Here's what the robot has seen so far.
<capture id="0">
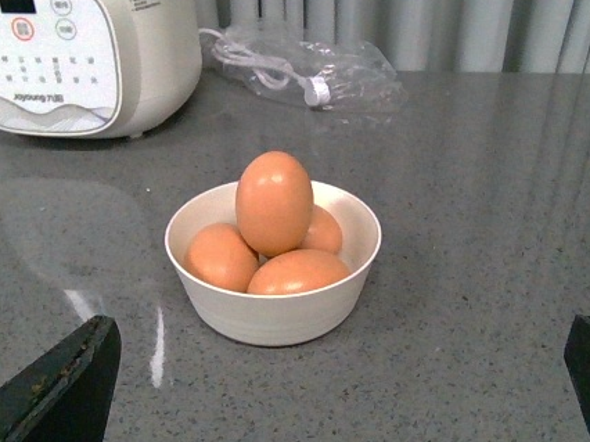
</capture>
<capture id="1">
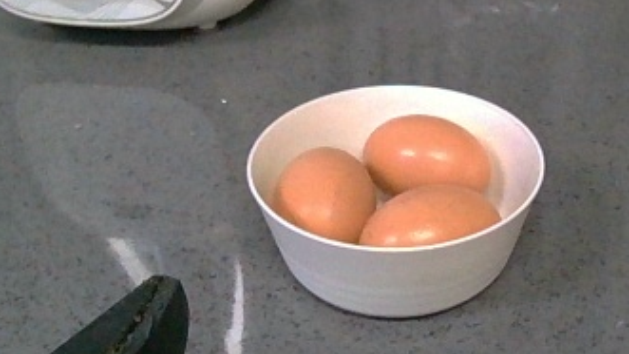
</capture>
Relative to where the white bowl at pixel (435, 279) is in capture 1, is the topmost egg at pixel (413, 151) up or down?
up

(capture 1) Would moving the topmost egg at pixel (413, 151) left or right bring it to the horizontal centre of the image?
left

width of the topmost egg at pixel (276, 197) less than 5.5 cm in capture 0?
yes

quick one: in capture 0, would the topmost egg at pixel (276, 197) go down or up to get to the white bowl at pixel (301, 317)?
down

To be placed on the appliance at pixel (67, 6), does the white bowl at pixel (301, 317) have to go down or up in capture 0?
up

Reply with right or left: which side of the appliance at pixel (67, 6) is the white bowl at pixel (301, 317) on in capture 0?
right

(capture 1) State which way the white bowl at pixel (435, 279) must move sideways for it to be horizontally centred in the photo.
left

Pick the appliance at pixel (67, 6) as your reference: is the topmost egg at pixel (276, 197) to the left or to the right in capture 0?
right

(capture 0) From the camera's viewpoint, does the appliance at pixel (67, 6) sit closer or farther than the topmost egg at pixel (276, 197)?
farther

